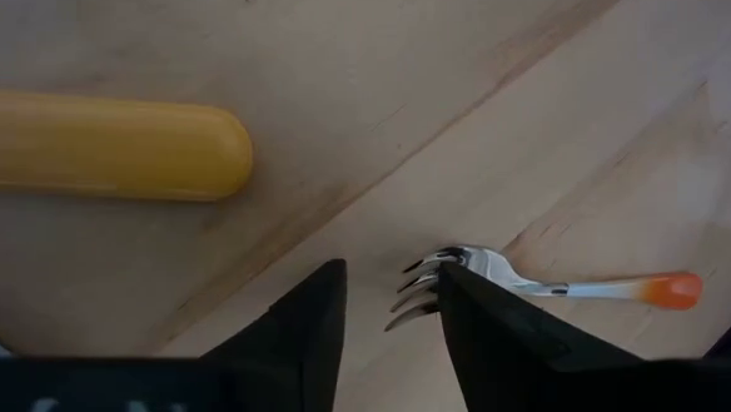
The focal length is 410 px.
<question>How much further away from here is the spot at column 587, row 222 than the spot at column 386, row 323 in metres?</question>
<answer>0.035</answer>
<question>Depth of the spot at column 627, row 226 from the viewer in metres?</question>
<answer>0.177</answer>
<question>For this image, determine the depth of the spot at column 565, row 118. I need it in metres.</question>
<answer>0.145</answer>
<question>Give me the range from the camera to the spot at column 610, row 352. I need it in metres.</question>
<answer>0.060</answer>
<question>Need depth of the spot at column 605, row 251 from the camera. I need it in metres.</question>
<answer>0.175</answer>
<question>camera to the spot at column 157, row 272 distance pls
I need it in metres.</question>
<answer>0.094</answer>
